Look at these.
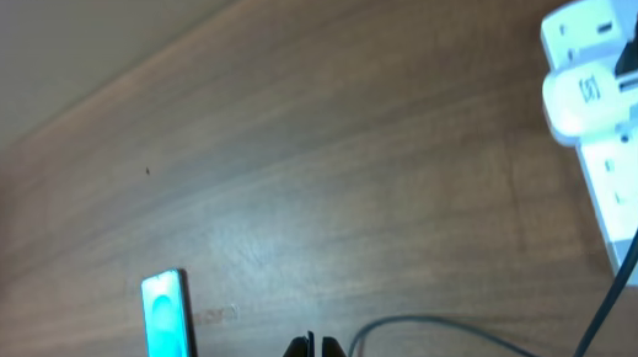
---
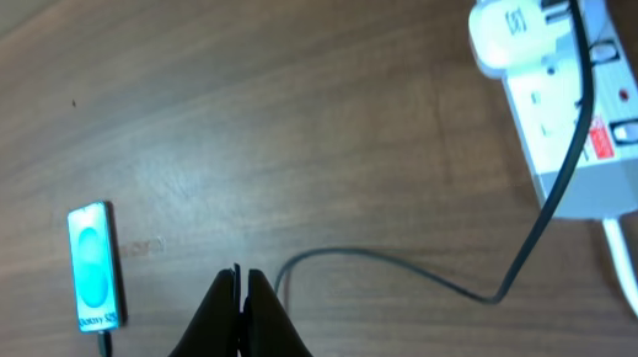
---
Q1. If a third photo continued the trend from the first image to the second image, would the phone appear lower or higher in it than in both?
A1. Higher

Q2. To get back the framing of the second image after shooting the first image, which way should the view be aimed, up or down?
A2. Down

